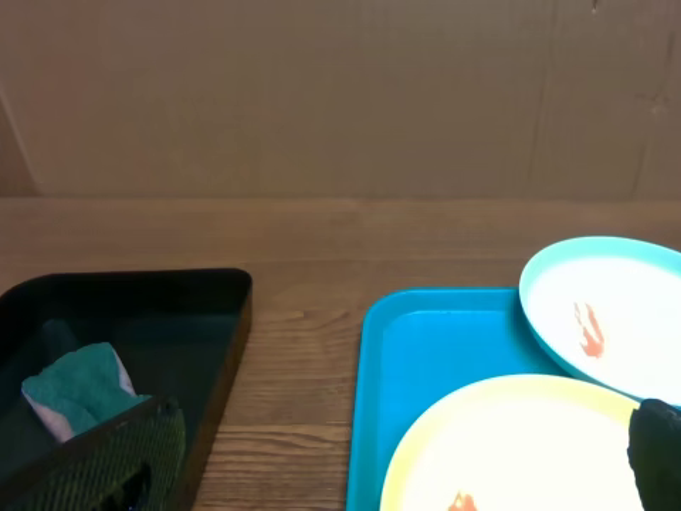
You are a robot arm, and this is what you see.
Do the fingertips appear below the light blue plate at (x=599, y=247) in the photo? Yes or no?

Yes.

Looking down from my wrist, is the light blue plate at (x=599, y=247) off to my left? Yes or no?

No.

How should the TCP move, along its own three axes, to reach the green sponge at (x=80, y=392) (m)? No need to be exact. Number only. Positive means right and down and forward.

-0.20, 0.13, 0.15

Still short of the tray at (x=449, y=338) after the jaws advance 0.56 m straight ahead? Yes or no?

No.

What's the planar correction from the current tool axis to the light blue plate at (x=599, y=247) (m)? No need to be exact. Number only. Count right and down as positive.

0.18, 0.11

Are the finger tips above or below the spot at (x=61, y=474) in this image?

Above.

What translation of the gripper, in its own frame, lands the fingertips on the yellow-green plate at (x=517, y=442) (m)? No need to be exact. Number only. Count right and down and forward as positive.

0.07, 0.15, 0.13

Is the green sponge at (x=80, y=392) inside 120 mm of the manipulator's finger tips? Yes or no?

No.

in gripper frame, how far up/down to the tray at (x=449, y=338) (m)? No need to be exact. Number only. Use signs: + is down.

0.15

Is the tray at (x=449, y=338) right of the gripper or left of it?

right

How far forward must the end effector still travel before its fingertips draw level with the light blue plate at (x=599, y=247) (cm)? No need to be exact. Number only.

31

